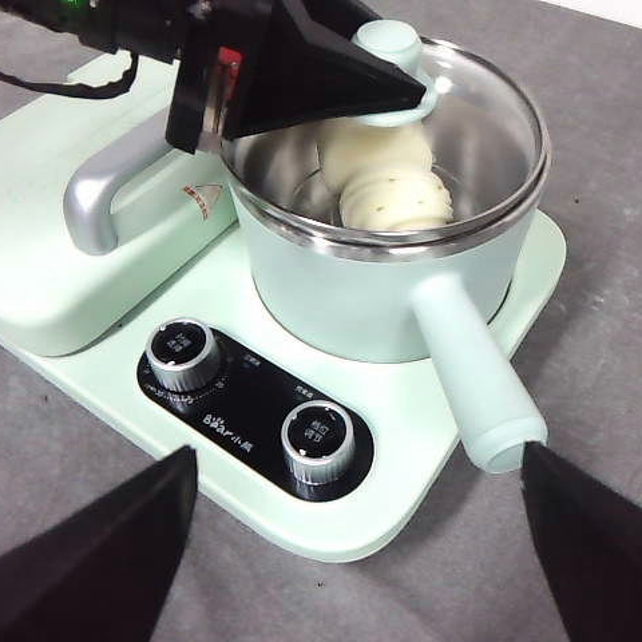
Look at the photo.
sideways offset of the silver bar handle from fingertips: Left: 128 millimeters
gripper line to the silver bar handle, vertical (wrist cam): Up: 28 millimeters
